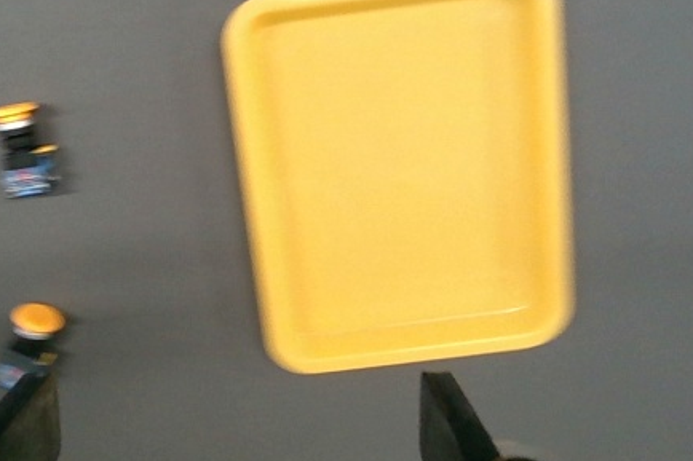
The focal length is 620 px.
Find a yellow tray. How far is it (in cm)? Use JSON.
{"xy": [399, 122], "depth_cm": 53.4}
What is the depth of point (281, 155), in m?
0.541
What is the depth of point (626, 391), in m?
0.587
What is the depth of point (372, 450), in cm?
60.7
